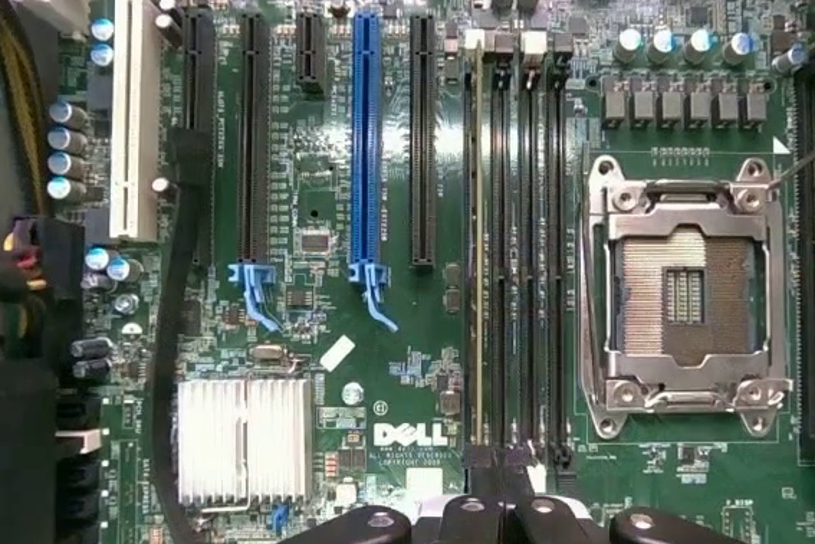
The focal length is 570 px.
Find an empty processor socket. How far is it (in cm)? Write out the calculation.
Position in the image: (689, 292)
Endpoints: (680, 181), (686, 411)
Size in the image = sqrt((686 - 680)**2 + (411 - 181)**2) = 230 px
True size ~ 8.3 cm
Depth = focal length * true size / size in the image = 570 * 8.3 / 230 = 20.6 cm
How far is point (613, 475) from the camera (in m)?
0.206
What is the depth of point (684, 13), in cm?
21.2
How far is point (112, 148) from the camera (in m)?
0.192
